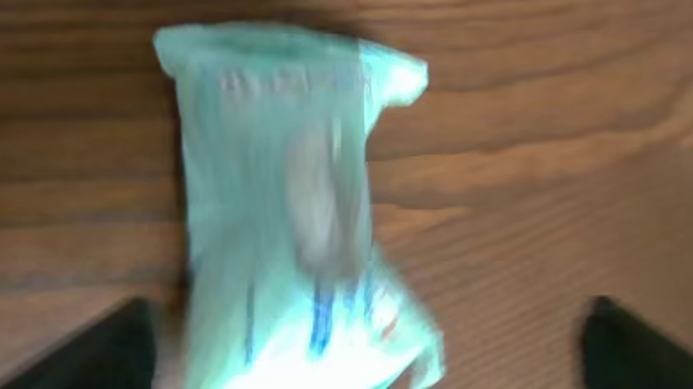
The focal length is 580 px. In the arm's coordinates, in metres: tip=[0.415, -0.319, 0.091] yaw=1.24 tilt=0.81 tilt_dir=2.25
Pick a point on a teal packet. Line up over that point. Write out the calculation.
Teal packet: pixel (310, 327)
Spot straight below the gripper: (232, 299)
Offset right in the image ~ 0.018 m
Offset up in the image ~ -0.007 m
Image right, in the arm's axes = (cos(yaw), sin(yaw)) = (cos(1.24), sin(1.24)) = (0.325, 0.946)
Image up, in the arm's axes = (-sin(yaw), cos(yaw)) = (-0.946, 0.325)
Move = offset right * image right + offset up * image up = 0.018 * (0.325, 0.946) + (-0.007) * (-0.946, 0.325) = (0.012, 0.015) m
Goal = tip + move = (0.415, -0.319) + (0.012, 0.015) = (0.427, -0.304) m
Length of the move = sqrt(0.012**2 + 0.015**2) = 0.019 m
Already lined up (within 0.02 m)? 0.019 < 0.02, so yes
